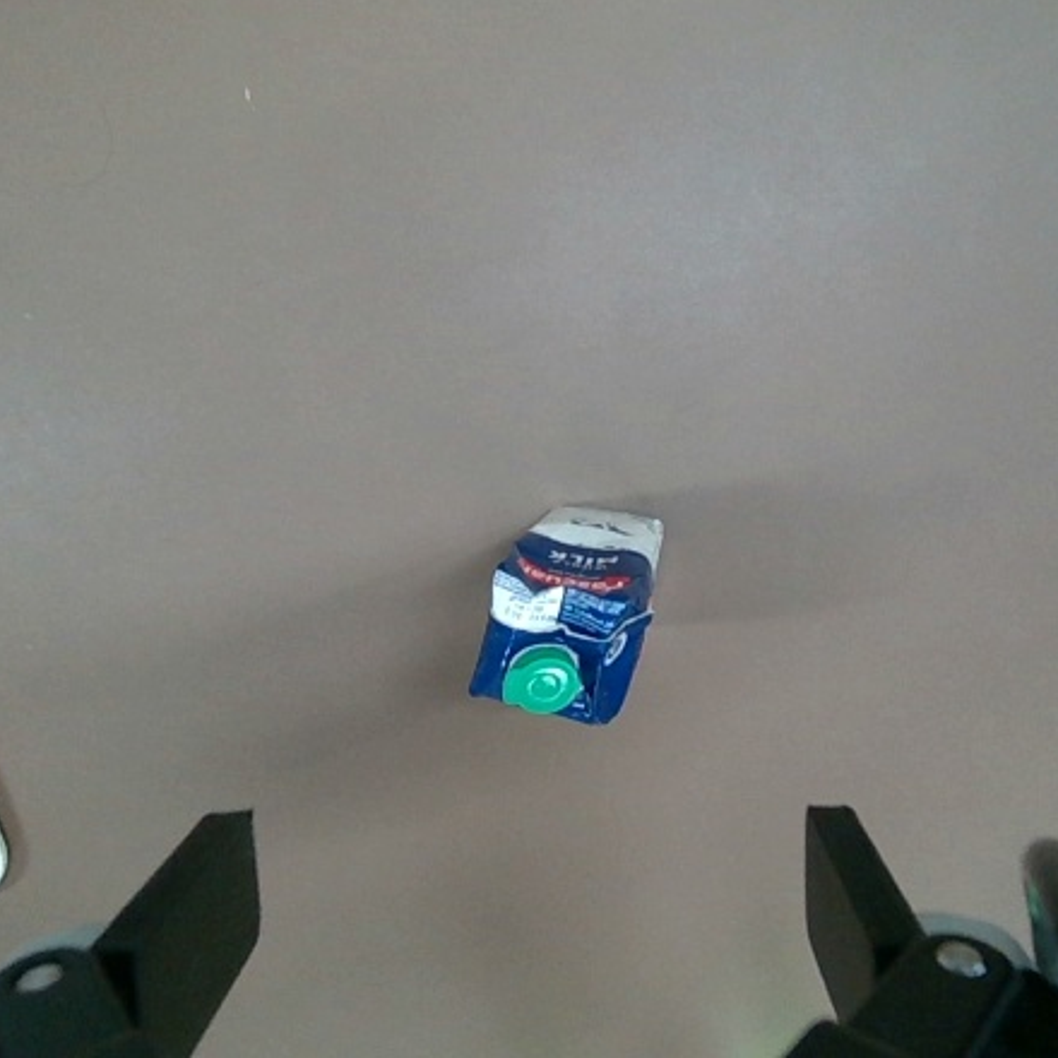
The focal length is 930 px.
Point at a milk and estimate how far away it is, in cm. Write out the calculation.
Location: (571, 621)
Endpoints: (490, 594), (648, 627)
Span in pixels = sqrt((648 - 490)^2 + (627 - 594)^2) = 161 px
Physical span ≈ 7.8 cm
Depth = focal length * physical span / span in pixels = 930 * 7.8 / 161 = 45.1 cm
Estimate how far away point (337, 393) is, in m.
0.607
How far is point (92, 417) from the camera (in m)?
0.613
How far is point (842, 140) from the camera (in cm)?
57.9
